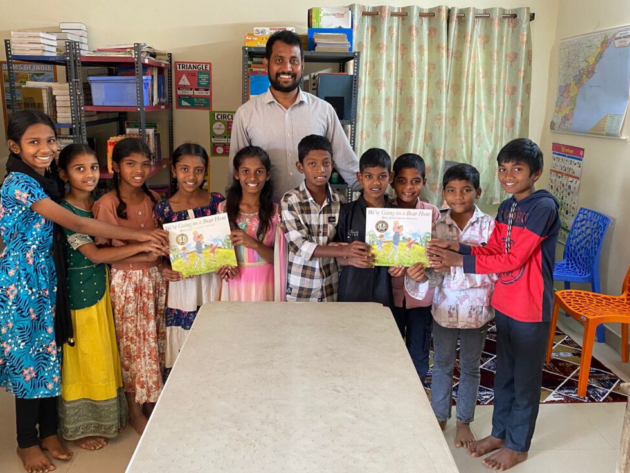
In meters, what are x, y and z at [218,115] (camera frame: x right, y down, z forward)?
(-0.75, -0.94, 4.31)

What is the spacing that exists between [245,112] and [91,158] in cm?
80

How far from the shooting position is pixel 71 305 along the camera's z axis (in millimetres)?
2205

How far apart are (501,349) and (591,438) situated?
766mm

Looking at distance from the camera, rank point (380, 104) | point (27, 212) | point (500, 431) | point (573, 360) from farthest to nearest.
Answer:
point (380, 104) → point (573, 360) → point (500, 431) → point (27, 212)

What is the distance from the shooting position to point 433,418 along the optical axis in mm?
1275

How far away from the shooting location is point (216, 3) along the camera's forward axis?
412 cm

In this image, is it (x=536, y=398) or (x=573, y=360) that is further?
(x=573, y=360)

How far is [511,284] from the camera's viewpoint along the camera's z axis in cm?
211

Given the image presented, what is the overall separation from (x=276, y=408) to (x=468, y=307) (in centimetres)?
118

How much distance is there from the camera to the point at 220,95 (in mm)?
4288

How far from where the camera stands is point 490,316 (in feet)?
7.50

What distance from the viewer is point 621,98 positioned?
3409 mm

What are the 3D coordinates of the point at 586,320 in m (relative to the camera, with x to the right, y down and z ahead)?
(1.40, 0.43, 2.87)

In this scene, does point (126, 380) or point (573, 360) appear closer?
point (126, 380)

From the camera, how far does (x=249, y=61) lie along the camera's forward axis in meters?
3.81

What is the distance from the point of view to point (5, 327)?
2.09m

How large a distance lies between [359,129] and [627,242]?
1.96 meters

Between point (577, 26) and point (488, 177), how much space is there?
4.00 feet

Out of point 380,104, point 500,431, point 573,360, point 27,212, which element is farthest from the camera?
point 380,104

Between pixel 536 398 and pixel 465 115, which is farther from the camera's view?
pixel 465 115

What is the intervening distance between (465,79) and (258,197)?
254 cm

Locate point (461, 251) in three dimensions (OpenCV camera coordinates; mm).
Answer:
(568, 60, 2143)
